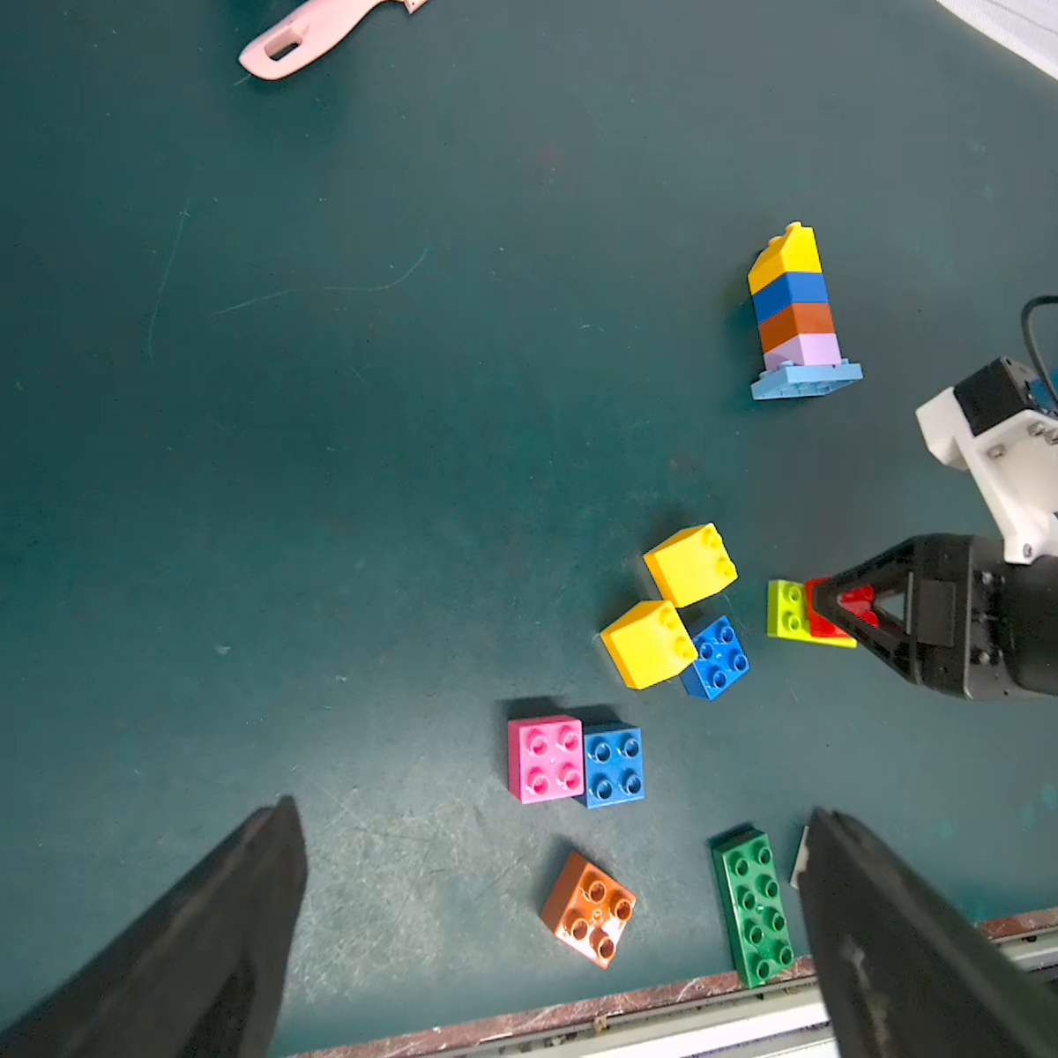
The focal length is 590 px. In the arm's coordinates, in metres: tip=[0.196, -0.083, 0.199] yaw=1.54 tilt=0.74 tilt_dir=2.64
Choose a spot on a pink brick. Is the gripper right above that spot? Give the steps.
Pink brick: pixel (543, 777)
Where the gripper would land: (396, 710)
Gap right in the picture ~ 0.065 m
Gap up in the picture ~ -0.030 m
Picture right, in the arm's axes = (cos(yaw), sin(yaw)) = (cos(1.54), sin(1.54)) = (0.031, 1.000)
Picture up, in the arm's axes = (-sin(yaw), cos(yaw)) = (-1.000, 0.031)
Move = gap right * picture right + gap up * picture up = 0.065 * (0.031, 1.000) + (-0.030) * (-1.000, 0.031) = (0.032, 0.064) m
New position = tip + move = (0.196, -0.083) + (0.032, 0.064) = (0.228, -0.019) m
Length of the move = sqrt(0.032**2 + 0.064**2) = 0.072 m
Lined up (within 0.02 m)? 0.072 >= 0.02, so no
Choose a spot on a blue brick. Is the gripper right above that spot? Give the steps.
Blue brick: pixel (719, 666)
Where the gripper would land: (396, 710)
Gap right in the picture ~ 0.165 m
Gap up in the picture ~ 0.013 m
Picture right, in the arm's axes = (cos(yaw), sin(yaw)) = (cos(1.54), sin(1.54)) = (0.031, 1.000)
Picture up, in the arm's axes = (-sin(yaw), cos(yaw)) = (-1.000, 0.031)
Move = gap right * picture right + gap up * picture up = 0.165 * (0.031, 1.000) + 0.013 * (-1.000, 0.031) = (-0.008, 0.165) m
New position = tip + move = (0.196, -0.083) + (-0.008, 0.165) = (0.188, 0.082) m
Length of the move = sqrt((-0.008)**2 + 0.165**2) = 0.165 m
Lined up (within 0.02 m)? 0.165 >= 0.02, so no
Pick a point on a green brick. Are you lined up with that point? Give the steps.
Green brick: pixel (749, 887)
Where the gripper would land: (396, 710)
Gap right in the picture ~ 0.185 m
Gap up in the picture ~ -0.094 m
Picture right, in the arm's axes = (cos(yaw), sin(yaw)) = (cos(1.54), sin(1.54)) = (0.031, 1.000)
Picture up, in the arm's axes = (-sin(yaw), cos(yaw)) = (-1.000, 0.031)
Move = gap right * picture right + gap up * picture up = 0.185 * (0.031, 1.000) + (-0.094) * (-1.000, 0.031) = (0.100, 0.182) m
New position = tip + move = (0.196, -0.083) + (0.100, 0.182) = (0.296, 0.099) m
Length of the move = sqrt(0.100**2 + 0.182**2) = 0.208 m
Lined up (within 0.02 m)? 0.208 >= 0.02, so no
